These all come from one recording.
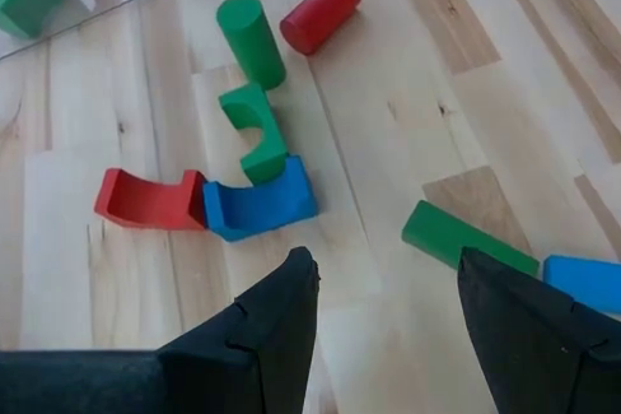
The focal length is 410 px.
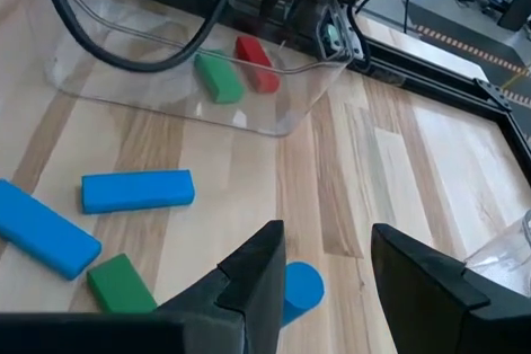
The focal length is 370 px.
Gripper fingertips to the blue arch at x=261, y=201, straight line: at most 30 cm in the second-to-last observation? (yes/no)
yes

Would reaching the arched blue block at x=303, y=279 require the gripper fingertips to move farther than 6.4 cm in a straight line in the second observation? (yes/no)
yes

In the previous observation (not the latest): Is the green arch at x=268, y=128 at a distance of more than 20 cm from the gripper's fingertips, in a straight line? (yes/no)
no

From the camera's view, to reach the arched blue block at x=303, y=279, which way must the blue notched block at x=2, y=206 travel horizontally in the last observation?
right

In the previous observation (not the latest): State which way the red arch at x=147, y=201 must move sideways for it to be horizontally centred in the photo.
right

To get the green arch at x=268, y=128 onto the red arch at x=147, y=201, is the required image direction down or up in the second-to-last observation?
down

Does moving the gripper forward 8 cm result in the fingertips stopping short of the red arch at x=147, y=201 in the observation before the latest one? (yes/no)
yes

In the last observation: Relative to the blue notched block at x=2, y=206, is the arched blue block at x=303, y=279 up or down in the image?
down

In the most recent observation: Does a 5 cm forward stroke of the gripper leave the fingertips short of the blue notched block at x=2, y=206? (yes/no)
yes

